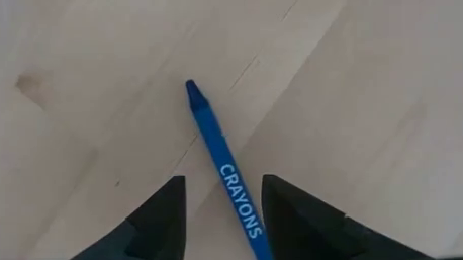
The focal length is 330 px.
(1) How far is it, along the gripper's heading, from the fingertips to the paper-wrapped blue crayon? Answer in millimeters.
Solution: 19mm
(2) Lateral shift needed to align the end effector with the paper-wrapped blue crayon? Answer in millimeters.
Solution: 3mm to the right
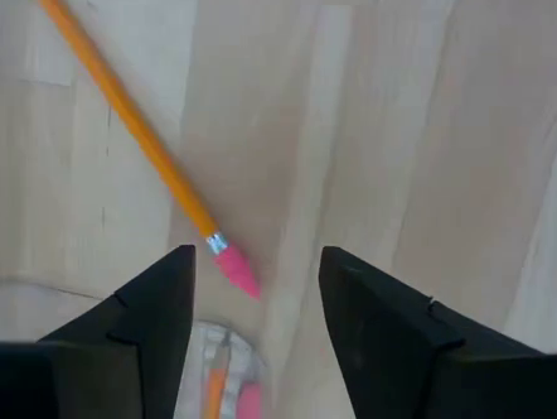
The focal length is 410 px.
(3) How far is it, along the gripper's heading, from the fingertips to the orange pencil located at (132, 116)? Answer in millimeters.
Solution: 70mm
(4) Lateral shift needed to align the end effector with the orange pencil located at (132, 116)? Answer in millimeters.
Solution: 47mm to the left
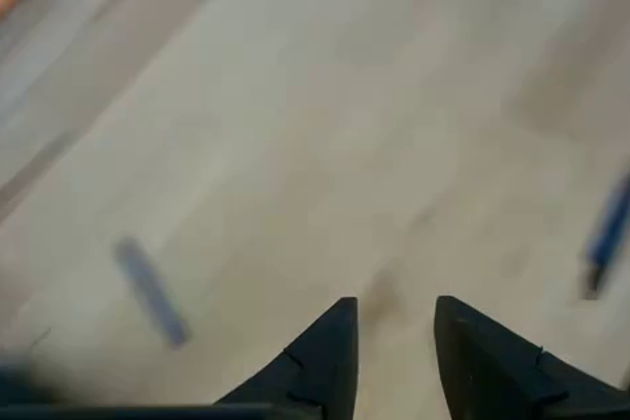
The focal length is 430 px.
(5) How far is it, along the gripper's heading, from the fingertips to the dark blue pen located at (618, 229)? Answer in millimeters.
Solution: 269mm
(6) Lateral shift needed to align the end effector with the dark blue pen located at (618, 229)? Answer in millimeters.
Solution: 224mm to the right
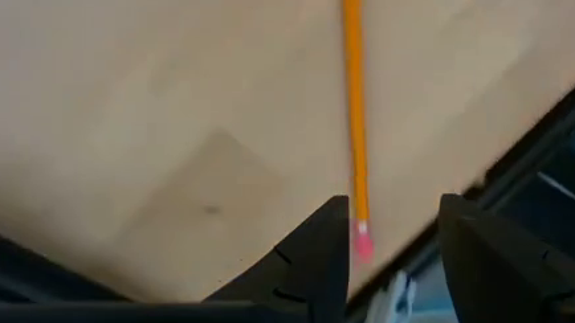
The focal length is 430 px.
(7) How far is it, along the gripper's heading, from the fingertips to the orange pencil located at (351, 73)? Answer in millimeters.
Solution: 123mm
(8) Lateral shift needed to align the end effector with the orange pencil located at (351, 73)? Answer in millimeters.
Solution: 11mm to the left
